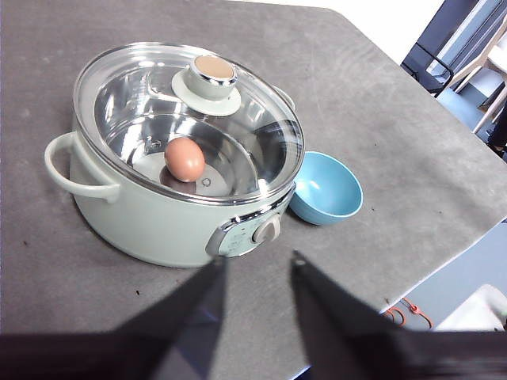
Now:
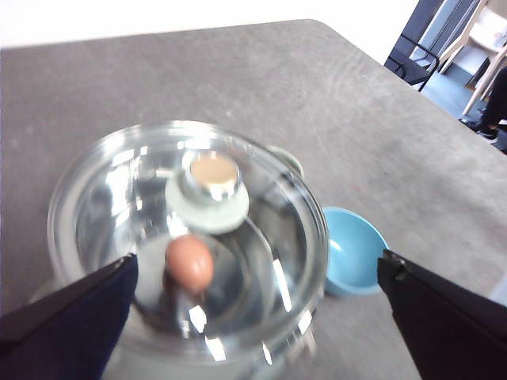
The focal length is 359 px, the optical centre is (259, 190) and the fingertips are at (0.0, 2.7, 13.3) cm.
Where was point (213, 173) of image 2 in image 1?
[213, 67]
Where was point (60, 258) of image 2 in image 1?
[81, 117]
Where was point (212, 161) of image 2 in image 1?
[214, 59]
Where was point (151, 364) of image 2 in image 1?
[145, 200]
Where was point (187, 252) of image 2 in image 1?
[184, 149]
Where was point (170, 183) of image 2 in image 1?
[178, 77]
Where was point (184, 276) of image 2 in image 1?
[179, 167]
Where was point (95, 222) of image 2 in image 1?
[114, 115]
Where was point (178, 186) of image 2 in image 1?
[184, 80]
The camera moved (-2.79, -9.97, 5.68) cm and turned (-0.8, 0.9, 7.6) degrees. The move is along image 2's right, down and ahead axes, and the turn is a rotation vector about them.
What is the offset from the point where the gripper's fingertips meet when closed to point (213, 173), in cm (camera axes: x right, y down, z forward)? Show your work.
Match in image 1: (213, 67)
Lens distortion: small
Without the rotation = (213, 67) rotated by (0.8, -0.9, -7.6) degrees = (191, 69)
Parallax in y = 69 - 173 = -104 px
Pixels from centre = 69 - 190 = -121 px
Depth = (focal length * move down - pixels from centre * move ahead) / parallax = (359 * (-9.97) - (-121) * 5.68) / (-104) = (-3579.23 - (-687.28)) / (-104) = -2891.95 / (-104) = 27.8 cm
Right of the camera = (x - centre x) * depth / focal length = (213 - 259) * 27.8 / 359 = -3.6 cm
Down from the camera = (y - centre y) * depth / focal length = (173 - 190) * 27.8 / 359 = -1.3 cm
From the fingertips = (right, down, depth) - fingertips = (-3.6, -1.3, 27.8) - (0.0, 2.7, 13.3) = (-3.6, -4.0, 14.5) cm
If I closed now, would that point be between the fingertips? no
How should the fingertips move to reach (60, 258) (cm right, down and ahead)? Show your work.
Match in image 1: (81, 117)
Lens distortion: small
Without the rotation = (81, 117) rotated by (0.8, -0.9, -7.6) degrees = (65, 136)
Parallax in y = 136 - 258 = -122 px
Pixels from centre = 136 - 190 = -54 px
Depth = (focal length * move down - pixels from centre * move ahead) / parallax = (359 * (-9.97) - (-54) * 5.68) / (-122) = (-3579.23 - (-306.72)) / (-122) = -3272.51 / (-122) = 26.8 cm
Right of the camera: about -14.7 cm
Down from the camera: about 5.0 cm
From the fingertips = (right, down, depth) - fingertips = (-14.7, 5.0, 26.8) - (0.0, 2.7, 13.3) = (-14.7, 2.3, 13.5) cm
If I closed now, would that point be between the fingertips? no
